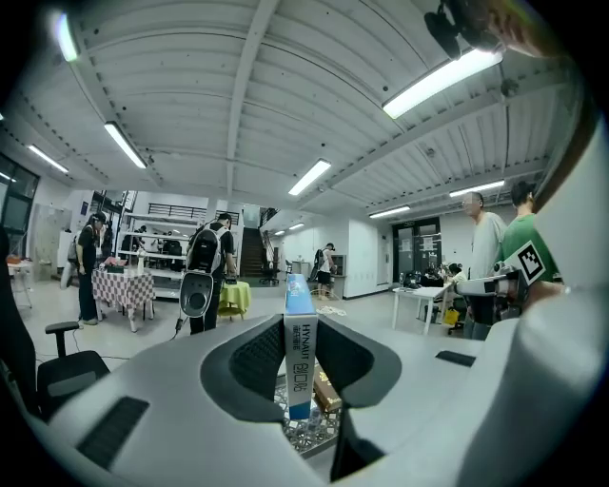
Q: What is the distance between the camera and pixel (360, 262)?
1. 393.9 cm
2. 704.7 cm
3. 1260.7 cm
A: 1. 393.9 cm
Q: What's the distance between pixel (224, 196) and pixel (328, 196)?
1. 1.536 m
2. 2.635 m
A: 2. 2.635 m
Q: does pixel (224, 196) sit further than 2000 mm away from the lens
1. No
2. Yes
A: 2. Yes
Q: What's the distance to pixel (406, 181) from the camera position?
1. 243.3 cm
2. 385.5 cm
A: 1. 243.3 cm
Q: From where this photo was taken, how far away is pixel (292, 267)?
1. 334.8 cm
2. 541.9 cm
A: 2. 541.9 cm
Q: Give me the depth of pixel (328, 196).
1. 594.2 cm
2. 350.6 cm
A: 2. 350.6 cm
